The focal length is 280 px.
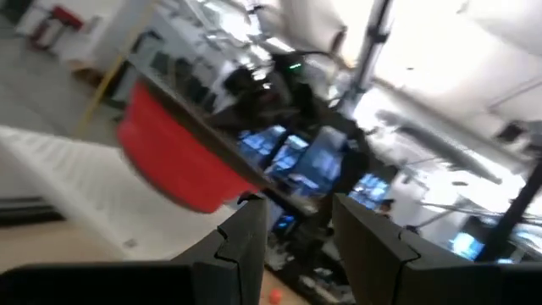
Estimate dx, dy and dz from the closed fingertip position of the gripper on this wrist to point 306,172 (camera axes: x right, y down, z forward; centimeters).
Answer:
(14.6, 6.2, 119.2)

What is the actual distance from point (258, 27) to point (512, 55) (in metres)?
3.420

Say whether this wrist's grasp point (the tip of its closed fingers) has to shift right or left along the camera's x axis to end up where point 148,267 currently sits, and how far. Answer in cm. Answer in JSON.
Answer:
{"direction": "left", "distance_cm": 2.6}

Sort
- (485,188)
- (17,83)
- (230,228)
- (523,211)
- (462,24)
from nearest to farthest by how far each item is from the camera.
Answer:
(230,228)
(523,211)
(462,24)
(17,83)
(485,188)

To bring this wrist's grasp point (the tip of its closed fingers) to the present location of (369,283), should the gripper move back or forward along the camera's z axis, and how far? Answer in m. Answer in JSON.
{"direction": "back", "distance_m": 0.035}

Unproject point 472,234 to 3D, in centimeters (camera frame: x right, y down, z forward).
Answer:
(324.0, 128.5, 441.9)

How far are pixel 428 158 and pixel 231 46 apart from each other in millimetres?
4076

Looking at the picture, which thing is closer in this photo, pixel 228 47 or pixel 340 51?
pixel 340 51

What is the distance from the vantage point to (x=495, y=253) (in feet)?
2.140

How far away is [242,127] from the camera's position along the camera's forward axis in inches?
16.78

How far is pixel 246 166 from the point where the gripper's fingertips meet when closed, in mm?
142

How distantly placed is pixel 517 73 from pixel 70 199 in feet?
12.543

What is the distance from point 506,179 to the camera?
409.2 cm

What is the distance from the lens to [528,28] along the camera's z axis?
2350 millimetres

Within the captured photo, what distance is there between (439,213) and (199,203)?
5.246 meters

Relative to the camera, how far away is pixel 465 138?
405.0 cm

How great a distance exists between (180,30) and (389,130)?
420.7 centimetres

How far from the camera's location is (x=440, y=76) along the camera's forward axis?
11.096 ft

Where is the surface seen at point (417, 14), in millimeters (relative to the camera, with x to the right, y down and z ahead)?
(1452, -1418, 2741)

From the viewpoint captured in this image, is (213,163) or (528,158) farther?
(528,158)

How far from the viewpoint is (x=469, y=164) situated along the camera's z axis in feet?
14.031

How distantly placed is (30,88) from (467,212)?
6.670 metres

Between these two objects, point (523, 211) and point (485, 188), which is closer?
point (523, 211)

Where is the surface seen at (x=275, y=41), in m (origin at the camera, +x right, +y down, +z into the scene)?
(0.041, -1.911, 4.612)

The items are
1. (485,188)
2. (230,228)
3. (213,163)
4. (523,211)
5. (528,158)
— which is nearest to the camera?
(230,228)

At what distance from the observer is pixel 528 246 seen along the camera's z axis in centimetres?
404.3

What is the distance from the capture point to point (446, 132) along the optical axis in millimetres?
4034
